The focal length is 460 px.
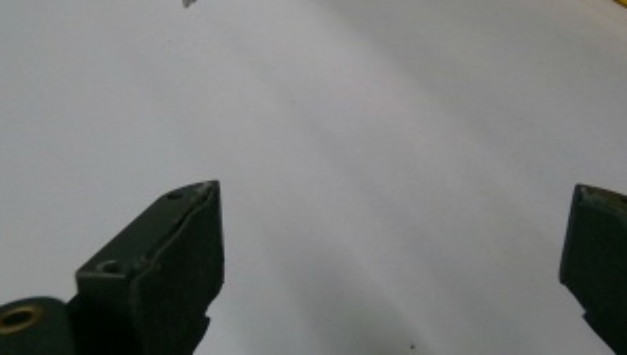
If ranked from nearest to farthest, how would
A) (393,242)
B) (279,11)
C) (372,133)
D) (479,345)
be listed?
(479,345), (393,242), (372,133), (279,11)

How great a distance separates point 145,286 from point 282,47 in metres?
0.184

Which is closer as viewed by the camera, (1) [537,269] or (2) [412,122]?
(1) [537,269]

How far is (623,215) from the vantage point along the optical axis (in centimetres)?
7.5

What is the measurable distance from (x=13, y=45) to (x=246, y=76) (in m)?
0.135

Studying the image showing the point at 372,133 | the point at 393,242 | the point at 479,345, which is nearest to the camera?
the point at 479,345

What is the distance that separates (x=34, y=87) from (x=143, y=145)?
76mm

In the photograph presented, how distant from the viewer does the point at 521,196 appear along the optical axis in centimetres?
17.1

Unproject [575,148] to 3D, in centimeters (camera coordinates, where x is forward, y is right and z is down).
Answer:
(17.9, 10.8, -1.2)

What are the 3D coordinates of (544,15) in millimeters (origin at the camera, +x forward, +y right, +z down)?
(223, 118, -82)

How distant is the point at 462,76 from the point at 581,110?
0.054m

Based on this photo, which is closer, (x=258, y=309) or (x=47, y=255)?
(x=258, y=309)

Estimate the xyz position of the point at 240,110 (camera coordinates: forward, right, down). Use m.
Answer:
(0.212, -0.033, -0.031)

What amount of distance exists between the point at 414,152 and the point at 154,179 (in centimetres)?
11.0

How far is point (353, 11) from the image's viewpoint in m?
0.240

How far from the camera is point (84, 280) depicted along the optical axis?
0.212ft

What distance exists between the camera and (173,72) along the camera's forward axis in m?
0.231

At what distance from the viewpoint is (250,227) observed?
0.179m

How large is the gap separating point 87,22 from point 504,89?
0.225 metres

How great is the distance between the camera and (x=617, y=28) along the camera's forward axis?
212 millimetres

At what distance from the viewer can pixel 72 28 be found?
0.258 m

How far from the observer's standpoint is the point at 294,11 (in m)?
0.246

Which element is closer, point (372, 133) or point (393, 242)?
point (393, 242)
